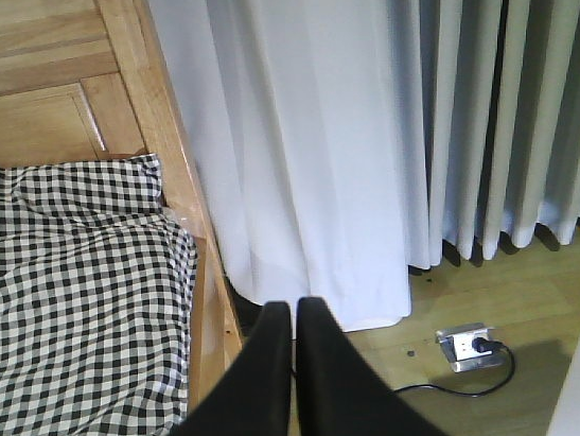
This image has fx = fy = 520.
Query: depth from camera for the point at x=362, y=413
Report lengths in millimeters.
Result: Close to 75 millimeters.
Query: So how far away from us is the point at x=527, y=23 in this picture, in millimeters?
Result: 1138 millimeters, roughly.
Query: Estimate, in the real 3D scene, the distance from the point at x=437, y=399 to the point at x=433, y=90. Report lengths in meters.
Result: My estimate is 0.66 meters.
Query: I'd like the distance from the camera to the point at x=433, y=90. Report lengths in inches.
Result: Close to 45 inches.
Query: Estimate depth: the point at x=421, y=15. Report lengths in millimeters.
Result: 1053 millimeters.
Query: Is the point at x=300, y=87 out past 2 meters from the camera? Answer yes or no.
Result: no
